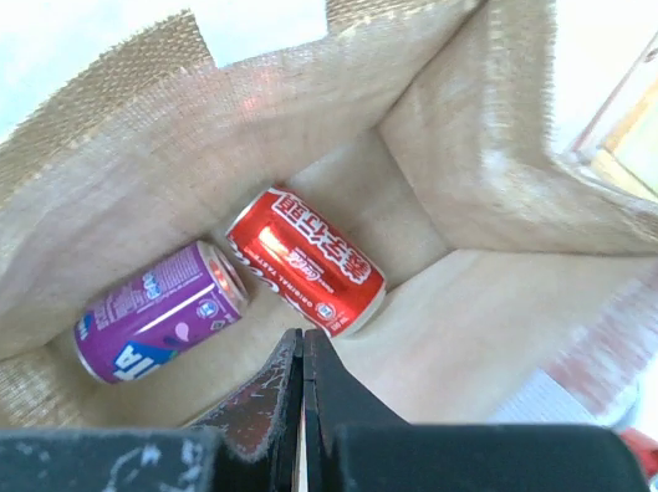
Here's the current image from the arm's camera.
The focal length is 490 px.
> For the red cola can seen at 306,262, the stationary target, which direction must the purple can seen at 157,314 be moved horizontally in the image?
Right
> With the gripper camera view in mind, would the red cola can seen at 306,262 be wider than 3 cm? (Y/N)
Y
